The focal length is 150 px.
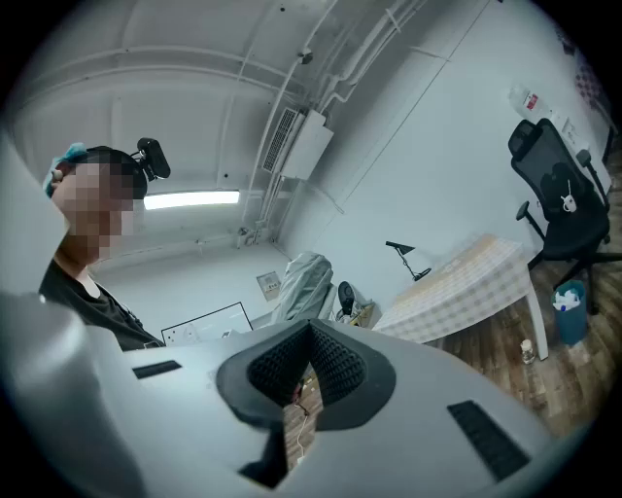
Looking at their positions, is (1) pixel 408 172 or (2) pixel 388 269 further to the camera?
(2) pixel 388 269

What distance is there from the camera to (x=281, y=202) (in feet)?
7.909

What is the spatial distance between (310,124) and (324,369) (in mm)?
1809

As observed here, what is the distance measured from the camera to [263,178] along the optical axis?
6.633 feet

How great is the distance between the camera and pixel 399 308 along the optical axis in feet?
2.678

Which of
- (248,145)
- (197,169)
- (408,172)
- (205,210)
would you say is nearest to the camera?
(408,172)

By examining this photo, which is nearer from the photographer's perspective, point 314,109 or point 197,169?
point 314,109

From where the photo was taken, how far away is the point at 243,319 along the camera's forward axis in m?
1.569

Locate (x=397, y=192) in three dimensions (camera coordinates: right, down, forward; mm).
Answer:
(881, -545, 1311)

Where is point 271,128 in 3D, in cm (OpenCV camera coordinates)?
(-49.3, -144.7, 149.2)

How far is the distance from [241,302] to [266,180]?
74.29 inches

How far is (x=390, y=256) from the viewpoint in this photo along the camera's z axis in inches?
59.21

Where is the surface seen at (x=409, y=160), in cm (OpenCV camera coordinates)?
(95.8, -83.6, 114.6)

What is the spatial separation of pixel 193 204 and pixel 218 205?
0.696 m

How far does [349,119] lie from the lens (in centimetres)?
144.5

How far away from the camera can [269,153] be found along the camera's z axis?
1.430 m

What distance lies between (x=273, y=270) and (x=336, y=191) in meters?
1.739

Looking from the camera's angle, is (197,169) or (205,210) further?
(205,210)

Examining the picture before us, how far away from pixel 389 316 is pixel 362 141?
1.764m

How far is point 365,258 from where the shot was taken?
1725mm

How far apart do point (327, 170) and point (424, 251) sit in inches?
61.10

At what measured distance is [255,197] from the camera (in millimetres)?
2036

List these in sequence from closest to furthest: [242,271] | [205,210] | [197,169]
[197,169] < [205,210] < [242,271]
